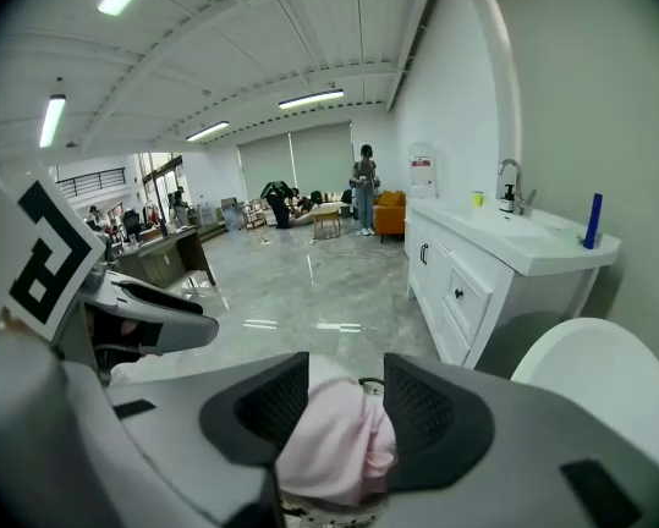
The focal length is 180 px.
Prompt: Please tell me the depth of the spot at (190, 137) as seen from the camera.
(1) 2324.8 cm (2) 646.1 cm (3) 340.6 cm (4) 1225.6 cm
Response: 3

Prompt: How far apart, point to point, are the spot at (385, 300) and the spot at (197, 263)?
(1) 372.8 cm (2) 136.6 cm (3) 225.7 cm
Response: 3

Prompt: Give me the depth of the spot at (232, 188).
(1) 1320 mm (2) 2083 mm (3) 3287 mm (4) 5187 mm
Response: 4

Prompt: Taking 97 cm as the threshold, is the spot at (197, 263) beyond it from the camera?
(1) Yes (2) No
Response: 1

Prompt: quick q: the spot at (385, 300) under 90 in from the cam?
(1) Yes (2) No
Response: 1

